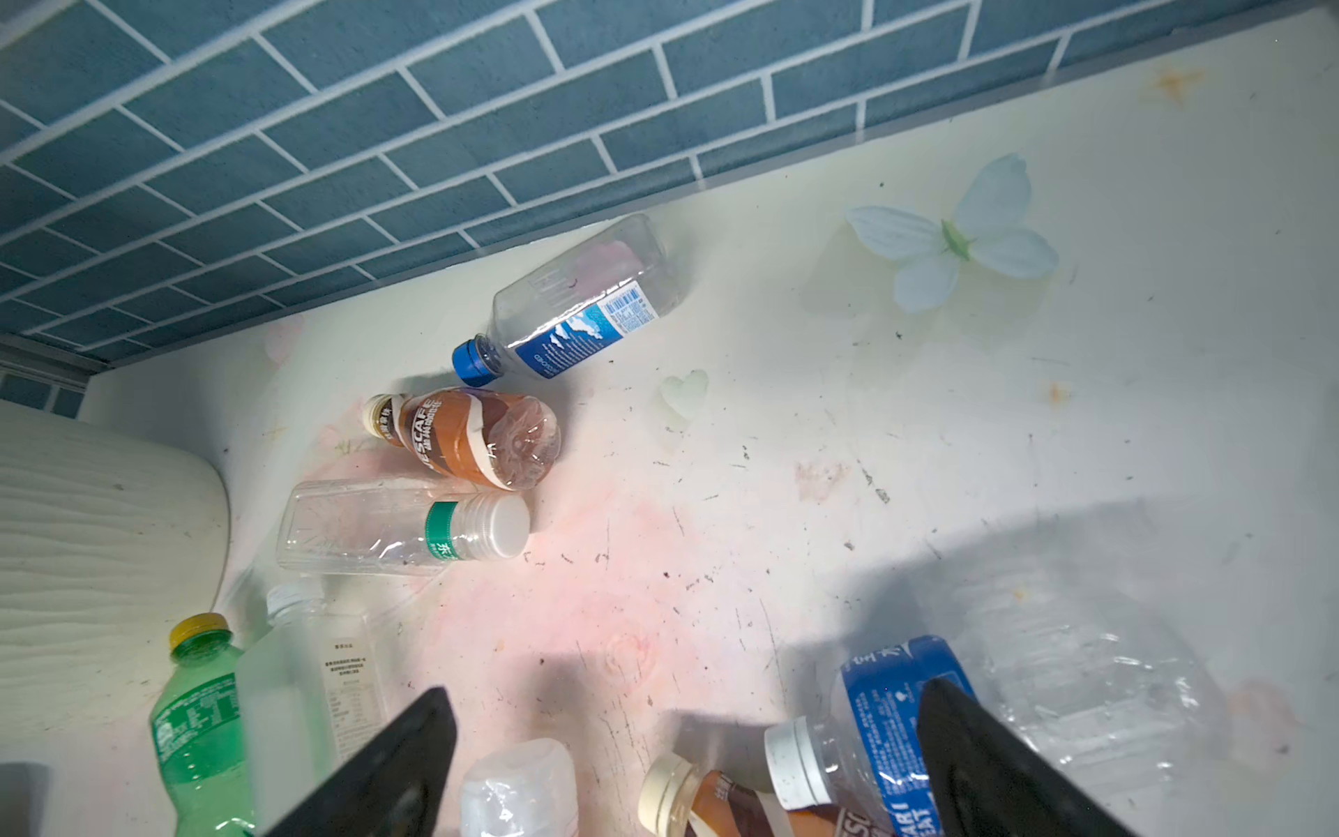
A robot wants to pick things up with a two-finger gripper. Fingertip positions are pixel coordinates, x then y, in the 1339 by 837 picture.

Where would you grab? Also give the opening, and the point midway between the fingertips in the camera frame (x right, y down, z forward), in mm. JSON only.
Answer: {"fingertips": [[428, 485], [460, 385]], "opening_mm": 69, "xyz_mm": [-167, -3, 331]}

